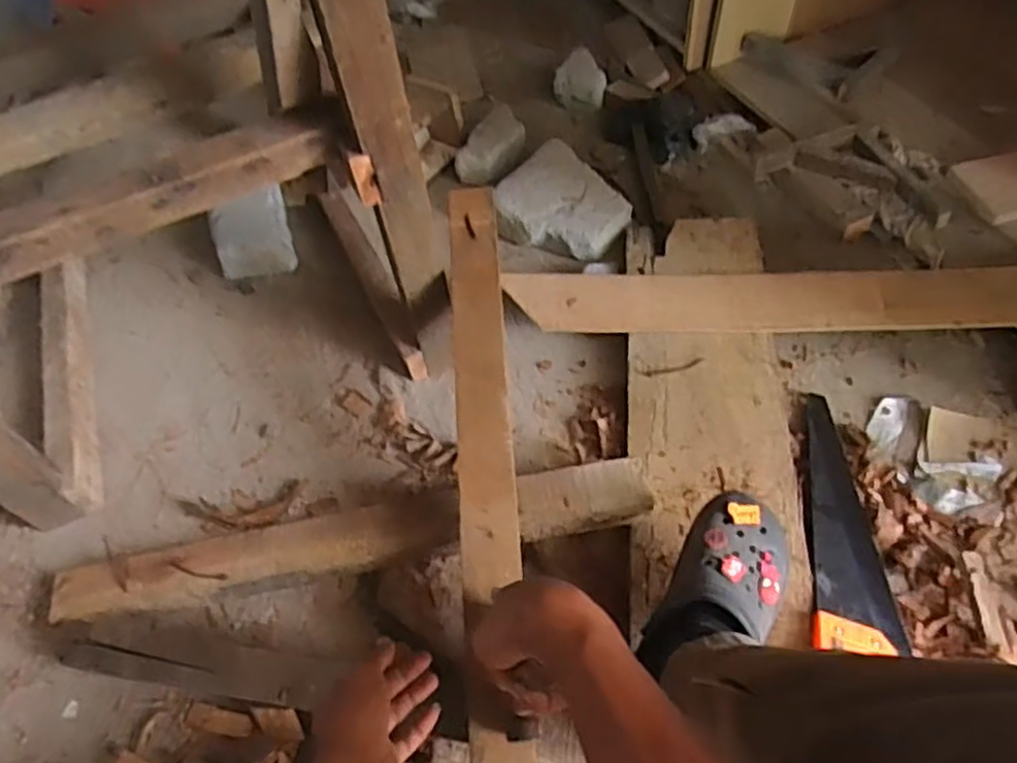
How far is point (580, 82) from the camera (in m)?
1.308
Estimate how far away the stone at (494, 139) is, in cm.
121.8
